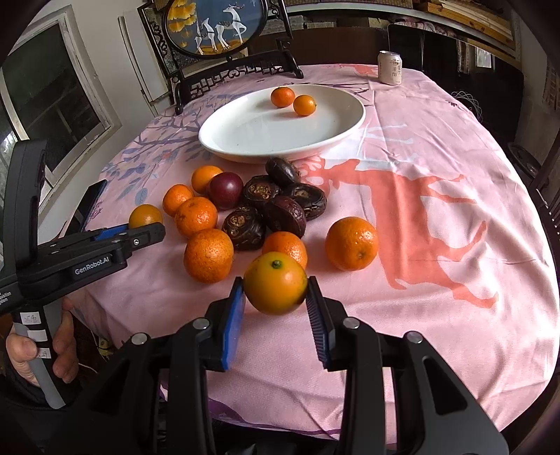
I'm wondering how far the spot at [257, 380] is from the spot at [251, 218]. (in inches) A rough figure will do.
5 inches

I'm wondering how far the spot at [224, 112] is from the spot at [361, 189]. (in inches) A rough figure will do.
11 inches

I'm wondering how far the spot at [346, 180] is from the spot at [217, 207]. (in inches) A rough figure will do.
6 inches

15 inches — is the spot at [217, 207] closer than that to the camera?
yep

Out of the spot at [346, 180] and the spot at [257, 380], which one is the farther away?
the spot at [346, 180]

